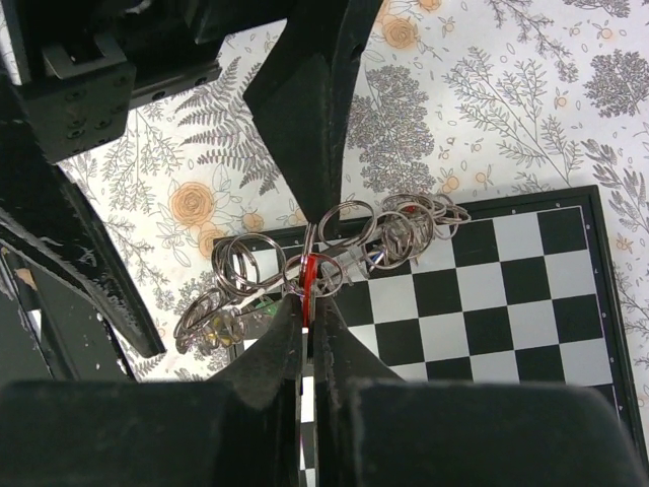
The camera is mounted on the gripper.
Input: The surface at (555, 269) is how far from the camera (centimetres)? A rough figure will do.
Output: 35 cm.
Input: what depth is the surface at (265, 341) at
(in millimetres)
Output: 99 mm.
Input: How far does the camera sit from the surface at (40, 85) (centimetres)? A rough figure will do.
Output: 12 cm.
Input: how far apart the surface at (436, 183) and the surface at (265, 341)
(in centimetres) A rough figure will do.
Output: 31 cm.
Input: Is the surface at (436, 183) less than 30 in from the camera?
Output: Yes.
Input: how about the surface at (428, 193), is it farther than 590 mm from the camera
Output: No.
